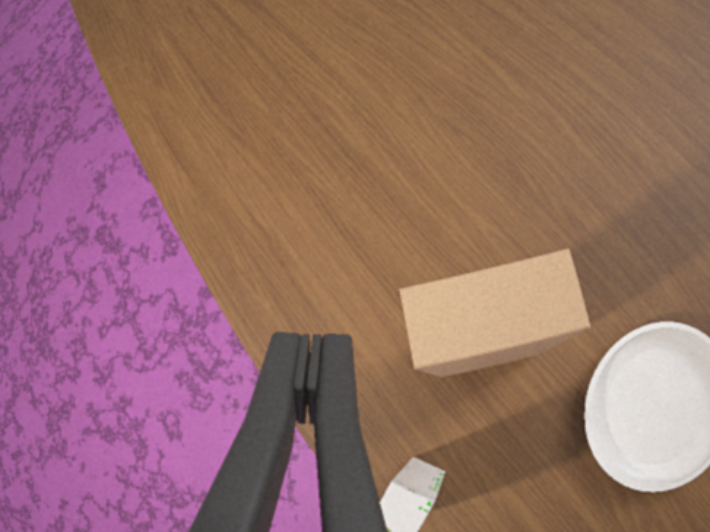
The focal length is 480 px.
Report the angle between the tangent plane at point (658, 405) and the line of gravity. 90 deg
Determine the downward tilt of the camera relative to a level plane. 70 deg
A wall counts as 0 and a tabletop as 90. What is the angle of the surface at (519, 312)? 90 deg
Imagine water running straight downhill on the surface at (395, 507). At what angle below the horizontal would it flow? 0 deg
